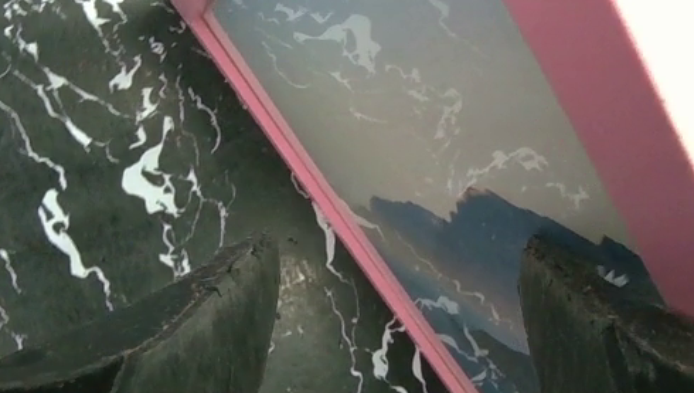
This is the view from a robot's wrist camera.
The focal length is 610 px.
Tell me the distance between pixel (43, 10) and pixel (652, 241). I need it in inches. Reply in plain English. Best guess: 13.6in.
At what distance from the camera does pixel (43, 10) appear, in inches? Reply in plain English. 13.5in or so.
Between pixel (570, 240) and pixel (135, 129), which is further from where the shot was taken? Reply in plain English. That would be pixel (135, 129).
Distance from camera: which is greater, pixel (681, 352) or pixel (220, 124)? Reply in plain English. Pixel (220, 124) is further away.
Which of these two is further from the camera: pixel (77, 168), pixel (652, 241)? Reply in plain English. Pixel (77, 168), it's more distant.
